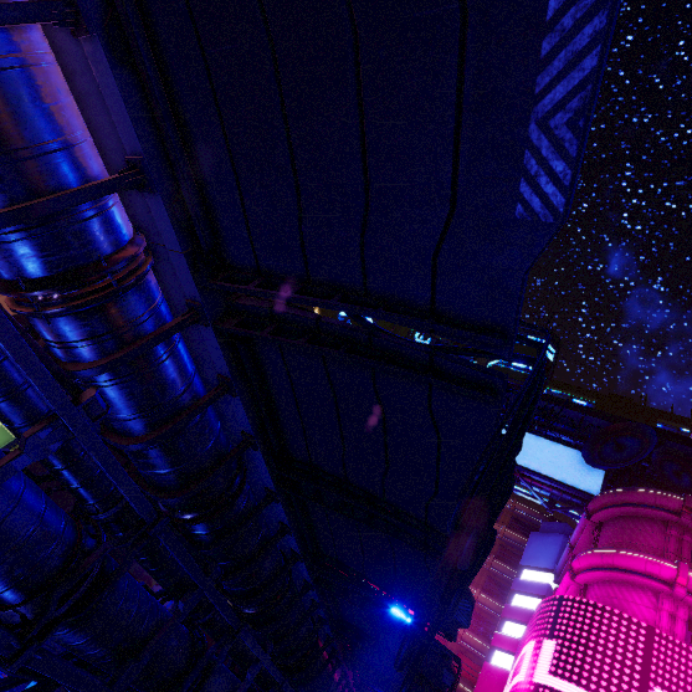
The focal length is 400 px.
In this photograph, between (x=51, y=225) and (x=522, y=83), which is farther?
(x=51, y=225)

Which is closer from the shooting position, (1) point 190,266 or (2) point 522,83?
(2) point 522,83

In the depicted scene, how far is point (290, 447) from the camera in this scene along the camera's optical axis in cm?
812

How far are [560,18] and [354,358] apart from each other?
351cm

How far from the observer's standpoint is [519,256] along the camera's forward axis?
341 centimetres

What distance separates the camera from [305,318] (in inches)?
221

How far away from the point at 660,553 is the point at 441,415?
2623 cm

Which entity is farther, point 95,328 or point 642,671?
point 642,671

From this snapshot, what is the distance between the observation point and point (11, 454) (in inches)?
175

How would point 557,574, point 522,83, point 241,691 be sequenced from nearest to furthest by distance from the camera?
point 522,83
point 241,691
point 557,574

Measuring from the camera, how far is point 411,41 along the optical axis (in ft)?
10.0

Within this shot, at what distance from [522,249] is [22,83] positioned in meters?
4.94

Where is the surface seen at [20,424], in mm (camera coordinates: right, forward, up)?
(-4499, 5315, -1092)

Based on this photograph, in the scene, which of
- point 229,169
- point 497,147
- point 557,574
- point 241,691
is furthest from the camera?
point 557,574

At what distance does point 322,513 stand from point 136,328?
624 centimetres

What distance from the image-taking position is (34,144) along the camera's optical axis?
4085 mm

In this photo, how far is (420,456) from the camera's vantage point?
587 centimetres

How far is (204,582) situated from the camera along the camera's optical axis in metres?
7.75

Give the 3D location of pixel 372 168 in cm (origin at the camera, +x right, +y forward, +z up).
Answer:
(24, 380, 164)

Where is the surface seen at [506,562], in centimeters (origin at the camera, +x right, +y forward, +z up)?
(2027, 4968, -2755)

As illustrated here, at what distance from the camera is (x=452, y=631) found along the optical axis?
886 centimetres

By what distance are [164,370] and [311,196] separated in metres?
3.52

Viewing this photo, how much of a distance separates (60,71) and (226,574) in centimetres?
965
